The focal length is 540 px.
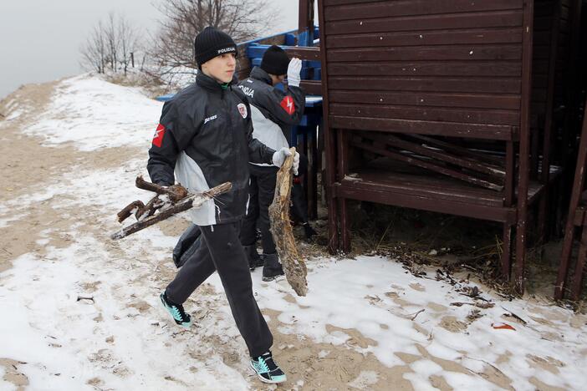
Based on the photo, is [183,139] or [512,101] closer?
[183,139]

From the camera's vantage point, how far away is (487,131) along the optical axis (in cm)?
402

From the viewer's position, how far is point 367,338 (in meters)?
3.56

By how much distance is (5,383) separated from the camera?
295cm

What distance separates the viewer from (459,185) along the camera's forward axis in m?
4.77

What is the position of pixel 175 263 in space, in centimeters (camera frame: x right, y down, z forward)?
(-98, 56, 443)

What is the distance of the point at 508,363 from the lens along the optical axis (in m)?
3.35

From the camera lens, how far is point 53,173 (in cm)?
815

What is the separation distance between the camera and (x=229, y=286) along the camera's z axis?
3057 mm

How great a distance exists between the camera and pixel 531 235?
5.25 metres

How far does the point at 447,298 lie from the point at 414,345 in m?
0.82

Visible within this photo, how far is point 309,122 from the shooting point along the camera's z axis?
5.68 meters

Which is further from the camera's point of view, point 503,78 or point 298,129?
point 298,129

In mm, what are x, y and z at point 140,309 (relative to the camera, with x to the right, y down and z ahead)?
(-1126, 837, 3932)

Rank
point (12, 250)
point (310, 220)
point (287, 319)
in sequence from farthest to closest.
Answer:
point (310, 220) → point (12, 250) → point (287, 319)

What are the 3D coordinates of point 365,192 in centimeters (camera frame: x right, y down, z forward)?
(65, -3, 485)

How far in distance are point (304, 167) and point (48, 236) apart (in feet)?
8.96

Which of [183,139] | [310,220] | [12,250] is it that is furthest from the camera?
[310,220]

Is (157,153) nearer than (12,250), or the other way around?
(157,153)

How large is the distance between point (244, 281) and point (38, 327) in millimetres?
1592

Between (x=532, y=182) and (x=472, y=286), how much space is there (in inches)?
50.8

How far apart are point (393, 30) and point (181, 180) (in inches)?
87.6

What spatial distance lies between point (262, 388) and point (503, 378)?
143 centimetres
